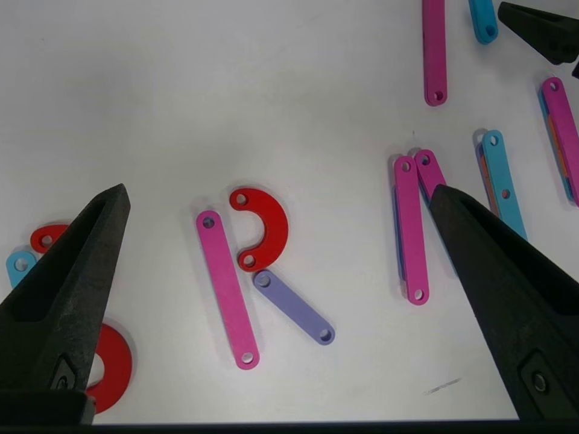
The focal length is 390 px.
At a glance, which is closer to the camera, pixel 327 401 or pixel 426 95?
pixel 327 401

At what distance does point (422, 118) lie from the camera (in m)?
0.363

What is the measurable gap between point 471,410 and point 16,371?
410 millimetres

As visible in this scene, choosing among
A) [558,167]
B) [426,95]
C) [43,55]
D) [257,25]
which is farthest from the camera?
[558,167]

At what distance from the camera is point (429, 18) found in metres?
0.360

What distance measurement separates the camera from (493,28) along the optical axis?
37.6cm

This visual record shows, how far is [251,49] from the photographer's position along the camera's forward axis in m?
0.322

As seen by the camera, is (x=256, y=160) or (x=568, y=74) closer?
(x=256, y=160)

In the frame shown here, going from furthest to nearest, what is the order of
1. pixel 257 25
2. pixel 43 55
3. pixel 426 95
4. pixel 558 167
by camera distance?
pixel 558 167 > pixel 426 95 > pixel 257 25 > pixel 43 55

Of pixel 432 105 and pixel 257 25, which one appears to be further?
pixel 432 105

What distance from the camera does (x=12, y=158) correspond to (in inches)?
10.76

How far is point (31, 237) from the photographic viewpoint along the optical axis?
0.269 metres

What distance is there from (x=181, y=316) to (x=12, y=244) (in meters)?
0.139

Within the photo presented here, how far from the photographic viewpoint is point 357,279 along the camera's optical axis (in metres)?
0.346

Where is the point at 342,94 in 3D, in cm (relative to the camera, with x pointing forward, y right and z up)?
(34.3, 4.6, 10.7)

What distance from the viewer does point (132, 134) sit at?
0.296 m

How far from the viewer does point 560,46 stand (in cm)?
33.4

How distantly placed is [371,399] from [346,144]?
0.738 feet

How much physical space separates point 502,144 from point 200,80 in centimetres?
27.8

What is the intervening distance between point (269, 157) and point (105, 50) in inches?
6.10

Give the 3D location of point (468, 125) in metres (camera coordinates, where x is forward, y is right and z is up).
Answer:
(0.376, 0.165, 0.085)

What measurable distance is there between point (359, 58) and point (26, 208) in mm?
301

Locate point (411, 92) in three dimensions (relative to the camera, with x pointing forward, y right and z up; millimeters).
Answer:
(361, 108, 112)
